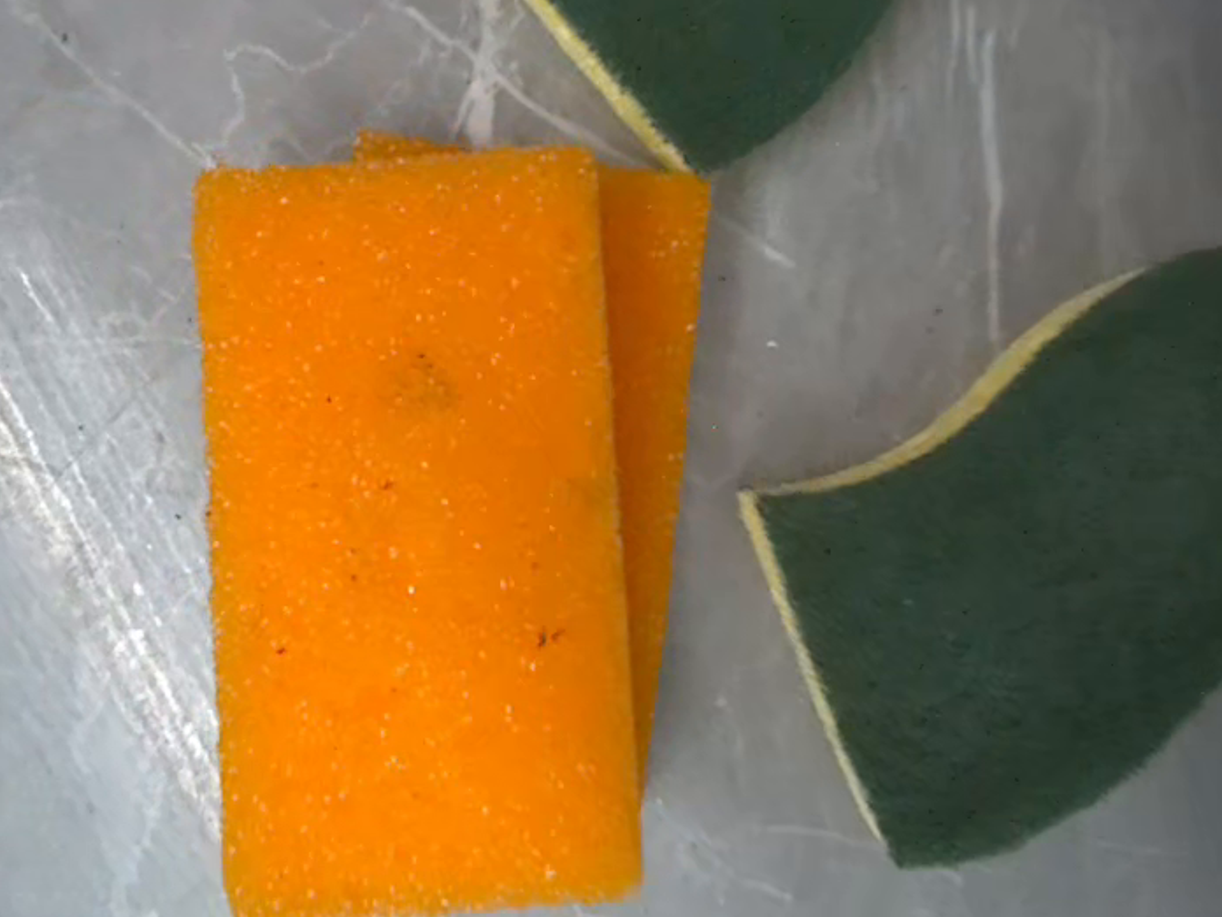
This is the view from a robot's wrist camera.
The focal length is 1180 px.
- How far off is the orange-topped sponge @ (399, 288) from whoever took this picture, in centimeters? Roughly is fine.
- ~19 cm
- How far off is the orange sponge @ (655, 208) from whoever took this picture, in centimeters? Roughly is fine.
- ~22 cm
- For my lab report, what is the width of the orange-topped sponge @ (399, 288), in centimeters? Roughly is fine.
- ~6 cm
